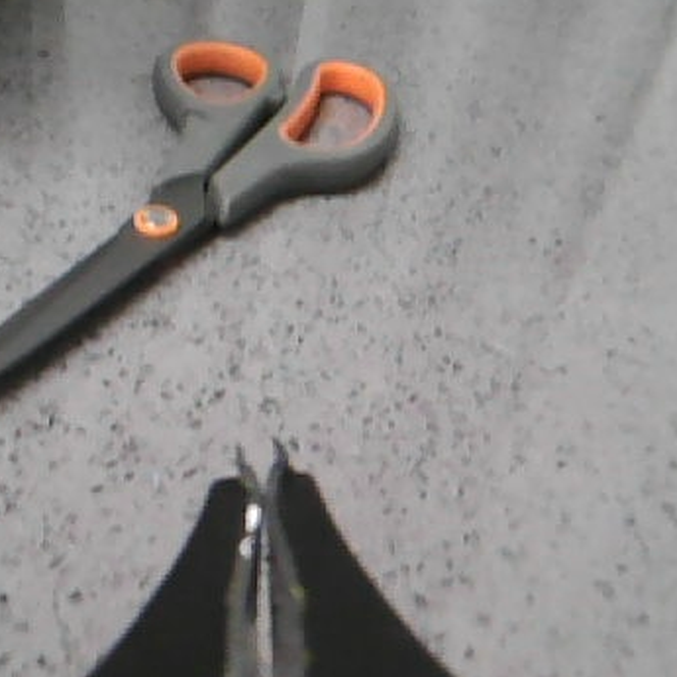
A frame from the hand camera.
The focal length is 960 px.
From the end effector fingertips to the small grey-and-orange-handled scissors at (179, 207) it is 12 cm.
